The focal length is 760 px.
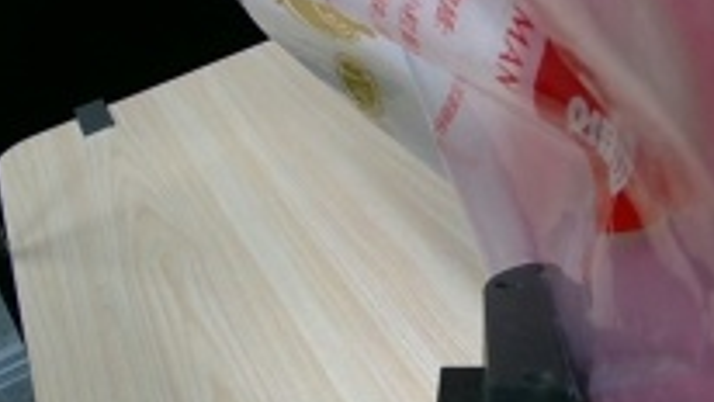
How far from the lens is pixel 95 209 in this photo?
1.475 ft

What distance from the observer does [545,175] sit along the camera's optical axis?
12.4 centimetres

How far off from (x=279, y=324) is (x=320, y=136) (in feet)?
0.495

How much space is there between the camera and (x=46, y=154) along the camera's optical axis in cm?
52.3

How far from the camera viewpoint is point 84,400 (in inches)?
12.75

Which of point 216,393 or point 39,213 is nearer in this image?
point 216,393

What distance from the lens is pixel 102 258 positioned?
40.9 cm

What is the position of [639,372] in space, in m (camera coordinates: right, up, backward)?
(0.032, -0.019, -0.080)

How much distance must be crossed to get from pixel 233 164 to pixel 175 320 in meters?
0.123

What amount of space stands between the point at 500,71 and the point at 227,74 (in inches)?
17.38

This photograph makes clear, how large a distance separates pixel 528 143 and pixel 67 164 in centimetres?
42.7

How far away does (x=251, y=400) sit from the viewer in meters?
0.296

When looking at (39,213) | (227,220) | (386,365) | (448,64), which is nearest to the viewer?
(448,64)

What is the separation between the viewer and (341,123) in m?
0.455

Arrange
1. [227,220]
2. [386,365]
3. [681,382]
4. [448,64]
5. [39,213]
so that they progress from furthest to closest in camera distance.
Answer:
[39,213]
[227,220]
[386,365]
[448,64]
[681,382]

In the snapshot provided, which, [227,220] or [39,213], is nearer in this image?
[227,220]

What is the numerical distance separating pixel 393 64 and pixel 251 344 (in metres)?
0.188

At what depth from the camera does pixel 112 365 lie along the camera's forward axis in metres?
0.338

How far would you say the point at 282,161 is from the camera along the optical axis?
437 mm

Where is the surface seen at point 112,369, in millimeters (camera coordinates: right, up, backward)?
(-101, -72, -335)

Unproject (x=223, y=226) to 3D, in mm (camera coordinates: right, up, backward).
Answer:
(-65, -14, -399)

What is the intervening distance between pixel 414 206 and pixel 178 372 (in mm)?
130
